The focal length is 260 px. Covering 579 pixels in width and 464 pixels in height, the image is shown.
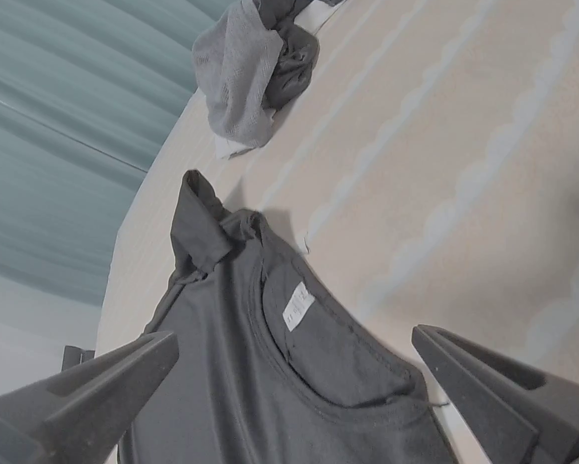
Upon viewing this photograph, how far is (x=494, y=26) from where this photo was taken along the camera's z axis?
11.9 centimetres

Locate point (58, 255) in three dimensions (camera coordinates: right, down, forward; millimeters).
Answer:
(-1846, 235, 1634)

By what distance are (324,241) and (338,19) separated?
1.048ft

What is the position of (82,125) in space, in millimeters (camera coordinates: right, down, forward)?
(-1186, -576, 1139)

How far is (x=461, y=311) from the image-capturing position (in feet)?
0.36

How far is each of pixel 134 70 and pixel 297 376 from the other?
1538 millimetres

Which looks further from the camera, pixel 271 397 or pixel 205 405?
pixel 205 405

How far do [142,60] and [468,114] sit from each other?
1.51m

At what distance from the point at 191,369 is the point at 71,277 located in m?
2.38

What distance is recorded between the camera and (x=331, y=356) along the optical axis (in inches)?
6.05

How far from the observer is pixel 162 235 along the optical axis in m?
0.53

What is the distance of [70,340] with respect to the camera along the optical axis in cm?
178.0

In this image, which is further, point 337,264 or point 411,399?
point 337,264

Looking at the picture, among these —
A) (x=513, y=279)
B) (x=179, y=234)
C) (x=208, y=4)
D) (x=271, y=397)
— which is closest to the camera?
(x=513, y=279)

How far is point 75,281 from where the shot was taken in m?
1.87

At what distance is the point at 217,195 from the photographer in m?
0.36

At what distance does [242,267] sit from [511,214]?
0.21 metres

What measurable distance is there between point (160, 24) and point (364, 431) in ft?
5.17

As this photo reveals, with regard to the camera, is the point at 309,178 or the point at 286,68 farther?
the point at 286,68

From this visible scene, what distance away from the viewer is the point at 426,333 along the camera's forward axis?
0.279 ft

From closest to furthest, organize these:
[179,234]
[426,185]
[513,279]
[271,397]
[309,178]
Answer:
[513,279] → [426,185] → [271,397] → [309,178] → [179,234]

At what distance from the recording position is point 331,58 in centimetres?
26.6

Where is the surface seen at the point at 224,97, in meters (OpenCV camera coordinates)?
(-0.078, -0.159, 0.277)
